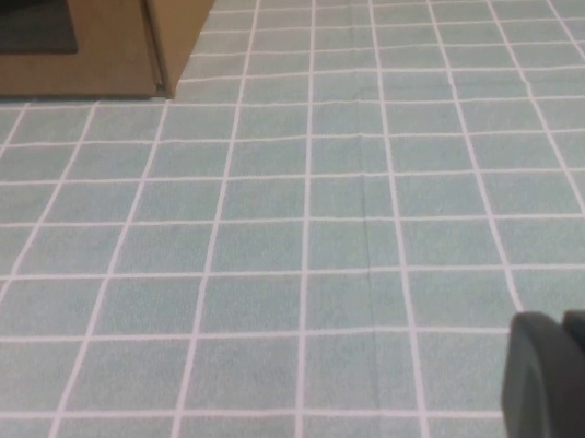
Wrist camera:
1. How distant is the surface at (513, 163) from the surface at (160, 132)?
~213 millimetres
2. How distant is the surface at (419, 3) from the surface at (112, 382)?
~412 millimetres
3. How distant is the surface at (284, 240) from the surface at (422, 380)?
~105 millimetres
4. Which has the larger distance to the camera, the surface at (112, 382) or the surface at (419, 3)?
The surface at (419, 3)
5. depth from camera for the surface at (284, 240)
~331 millimetres
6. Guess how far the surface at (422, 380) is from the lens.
~261 millimetres
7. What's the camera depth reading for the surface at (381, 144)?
~394 millimetres
